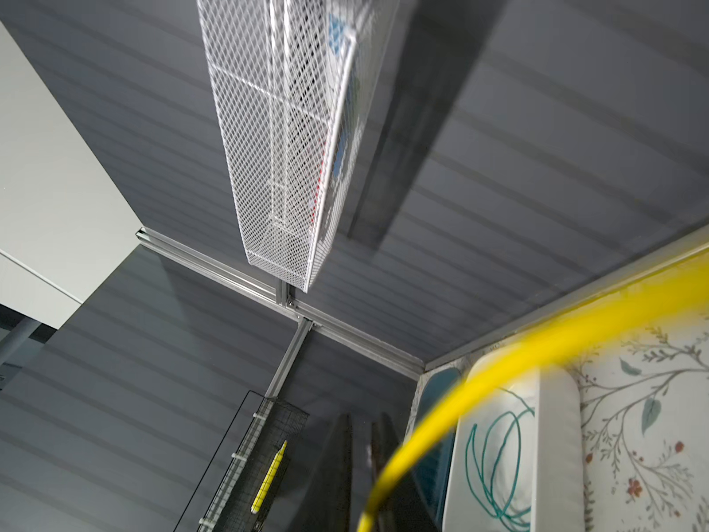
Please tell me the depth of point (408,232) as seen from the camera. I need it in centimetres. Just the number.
48.7
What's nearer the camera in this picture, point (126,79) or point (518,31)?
point (518,31)
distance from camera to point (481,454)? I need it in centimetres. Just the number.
41.3
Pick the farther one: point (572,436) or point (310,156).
point (572,436)
